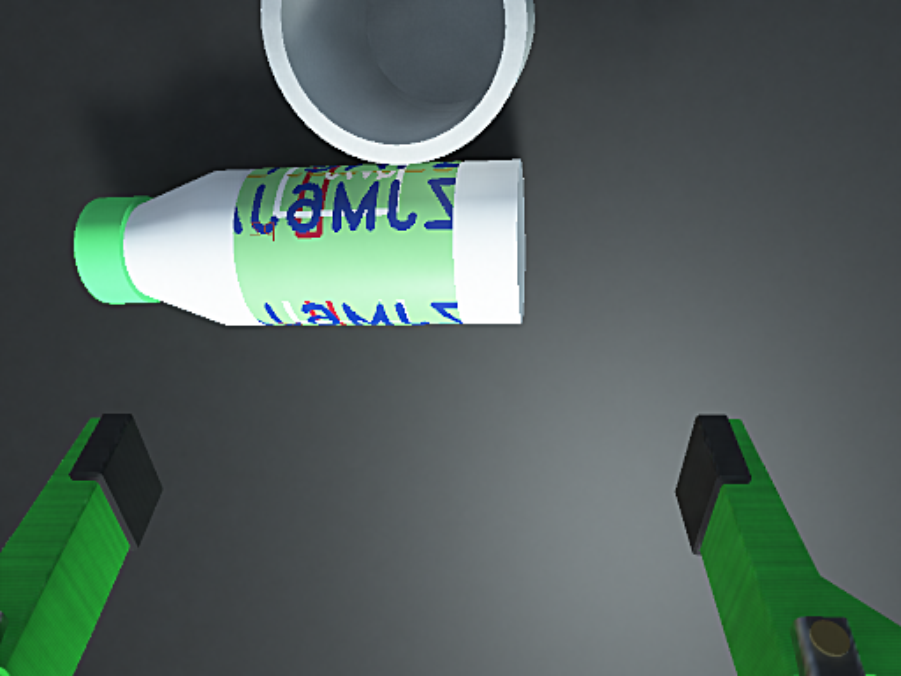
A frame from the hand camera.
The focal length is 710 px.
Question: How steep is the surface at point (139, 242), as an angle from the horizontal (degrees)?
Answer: 32 deg

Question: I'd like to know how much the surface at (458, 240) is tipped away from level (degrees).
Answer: 19 deg

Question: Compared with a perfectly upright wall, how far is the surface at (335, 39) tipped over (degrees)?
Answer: 0 deg

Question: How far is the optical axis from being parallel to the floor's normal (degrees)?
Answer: 26 deg

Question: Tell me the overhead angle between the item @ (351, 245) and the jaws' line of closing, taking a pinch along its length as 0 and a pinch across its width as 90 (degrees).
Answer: 3 deg

